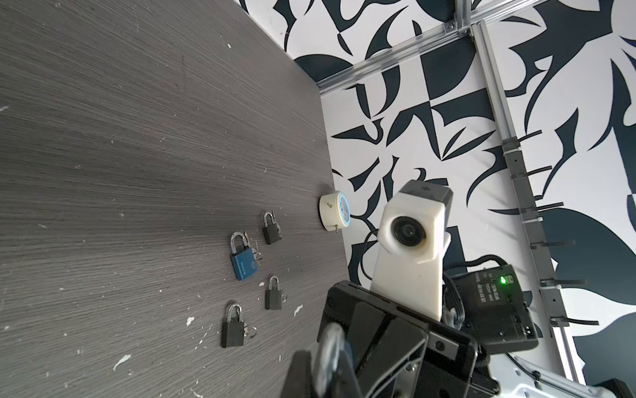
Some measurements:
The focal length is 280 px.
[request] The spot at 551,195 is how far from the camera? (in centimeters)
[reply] Its depth is about 64.7 centimeters.
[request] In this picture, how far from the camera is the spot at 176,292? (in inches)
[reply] 12.4 inches.
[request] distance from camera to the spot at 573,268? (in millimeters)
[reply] Its depth is about 616 millimeters.
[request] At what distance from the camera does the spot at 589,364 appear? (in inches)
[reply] The camera is 23.1 inches from the spot at 589,364.
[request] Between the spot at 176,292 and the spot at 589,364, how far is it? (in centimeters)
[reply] Around 80.5 centimeters, point to point.
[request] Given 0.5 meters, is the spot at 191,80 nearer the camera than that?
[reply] Yes.
